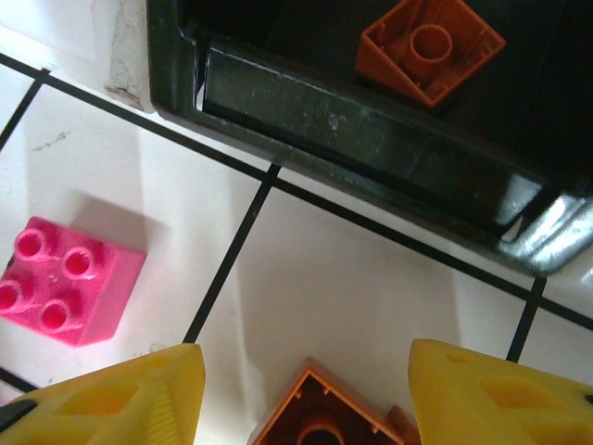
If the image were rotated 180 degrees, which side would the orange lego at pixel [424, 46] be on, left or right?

Left.

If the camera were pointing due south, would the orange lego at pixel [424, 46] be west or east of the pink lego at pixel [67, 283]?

West.

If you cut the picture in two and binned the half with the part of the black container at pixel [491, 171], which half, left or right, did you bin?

Right.

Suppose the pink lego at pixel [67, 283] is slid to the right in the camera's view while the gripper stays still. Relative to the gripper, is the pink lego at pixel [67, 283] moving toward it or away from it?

Toward it.

